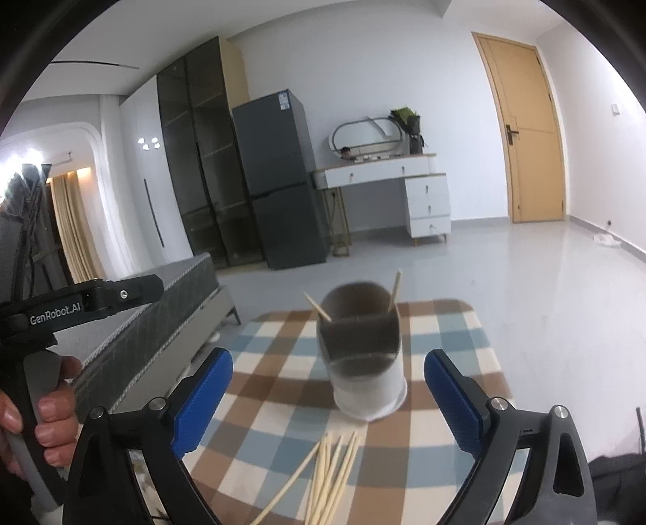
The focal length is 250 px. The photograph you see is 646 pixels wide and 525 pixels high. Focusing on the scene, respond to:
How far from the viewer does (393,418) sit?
12.69 inches

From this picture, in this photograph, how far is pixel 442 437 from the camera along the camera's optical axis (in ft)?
0.88

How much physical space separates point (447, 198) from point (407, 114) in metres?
0.78

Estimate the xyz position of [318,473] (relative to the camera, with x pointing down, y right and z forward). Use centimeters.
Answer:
(25.5, -1.5, 25.8)

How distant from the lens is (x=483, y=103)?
62.92 inches

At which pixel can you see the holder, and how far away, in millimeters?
(363, 363), 304 millimeters

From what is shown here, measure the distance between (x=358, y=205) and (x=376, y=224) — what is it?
25.0 centimetres

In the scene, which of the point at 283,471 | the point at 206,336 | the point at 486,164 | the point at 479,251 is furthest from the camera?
the point at 486,164

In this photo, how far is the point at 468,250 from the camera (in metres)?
1.68

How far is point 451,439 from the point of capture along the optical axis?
26.1cm

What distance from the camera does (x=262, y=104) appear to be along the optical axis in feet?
4.80

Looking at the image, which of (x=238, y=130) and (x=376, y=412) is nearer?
(x=376, y=412)

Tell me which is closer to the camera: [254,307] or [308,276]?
[254,307]

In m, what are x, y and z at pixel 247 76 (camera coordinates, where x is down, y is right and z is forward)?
(-2.026, -0.818, 1.755)

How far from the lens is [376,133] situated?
1890mm

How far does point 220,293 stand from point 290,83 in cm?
201.4

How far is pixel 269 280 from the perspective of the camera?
1.90 m

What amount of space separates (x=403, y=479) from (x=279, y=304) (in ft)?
4.37
